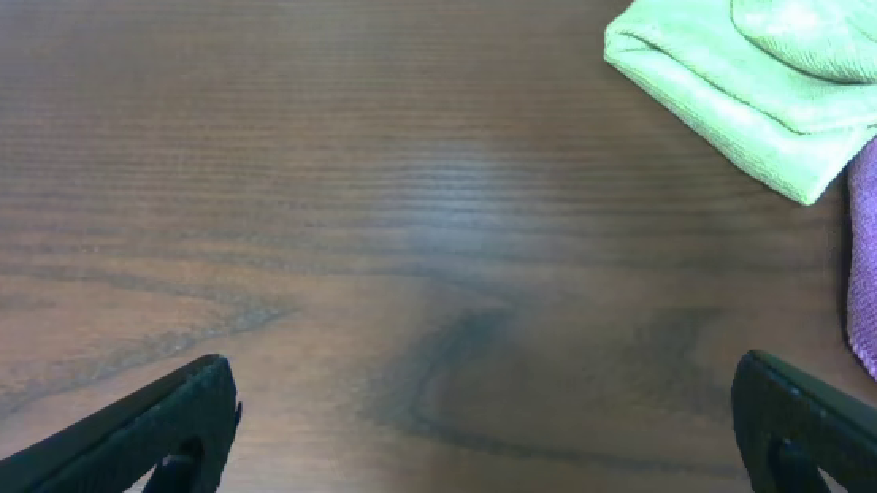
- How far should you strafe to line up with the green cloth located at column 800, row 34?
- right 5.9 inches
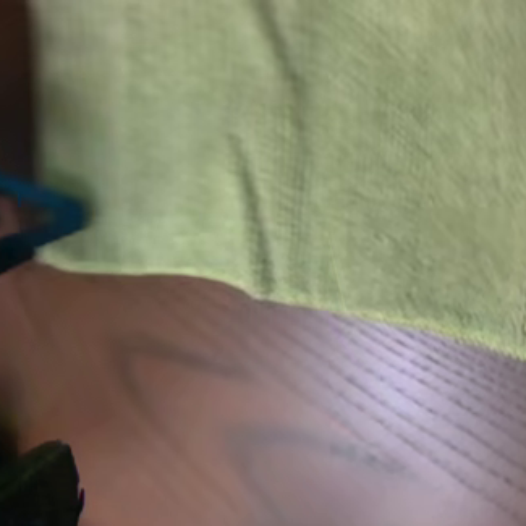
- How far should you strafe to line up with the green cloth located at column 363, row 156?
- right 0.5 inches
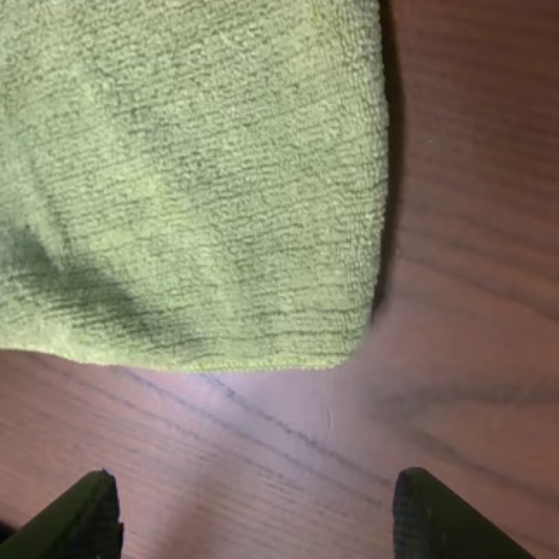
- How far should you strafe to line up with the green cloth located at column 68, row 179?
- left 2.7 inches
